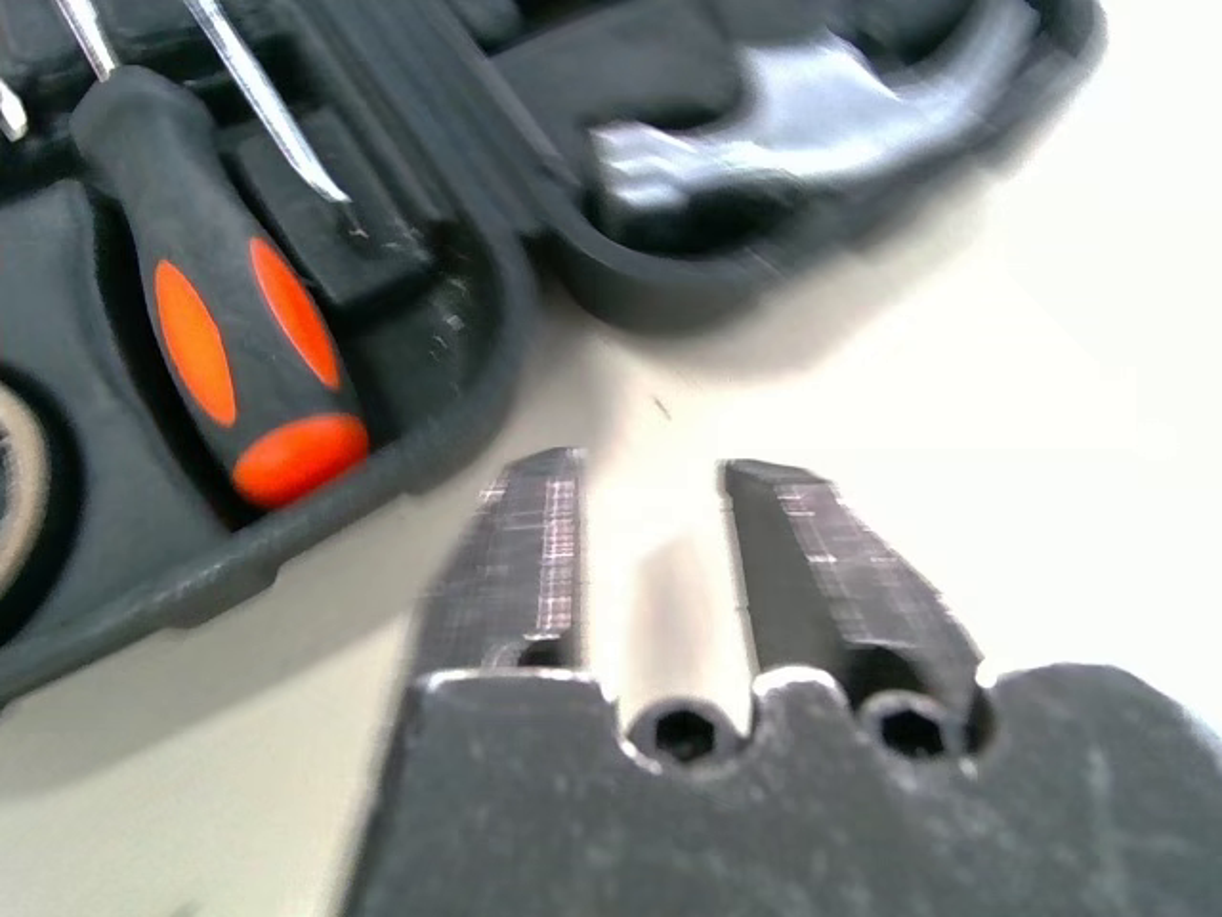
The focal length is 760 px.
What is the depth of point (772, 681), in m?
0.061
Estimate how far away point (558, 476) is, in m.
0.092
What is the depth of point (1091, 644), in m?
0.125
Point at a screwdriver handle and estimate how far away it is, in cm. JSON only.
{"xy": [231, 346], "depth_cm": 12.8}
